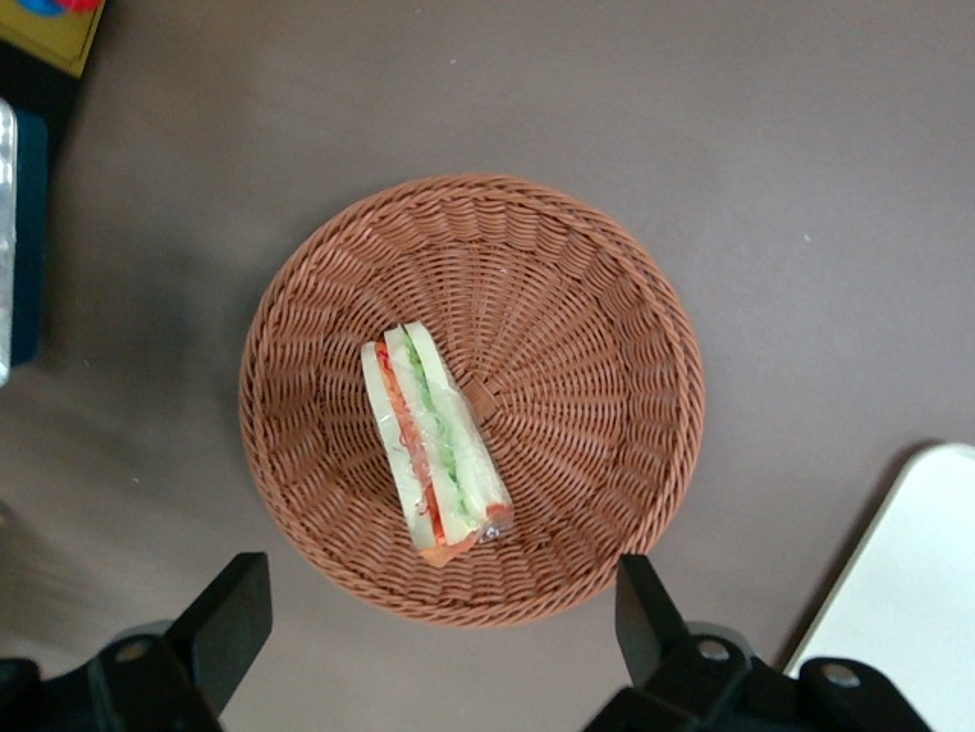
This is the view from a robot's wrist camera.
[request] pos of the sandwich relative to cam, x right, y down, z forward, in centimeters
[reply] -3.1, 3.9, 33.6
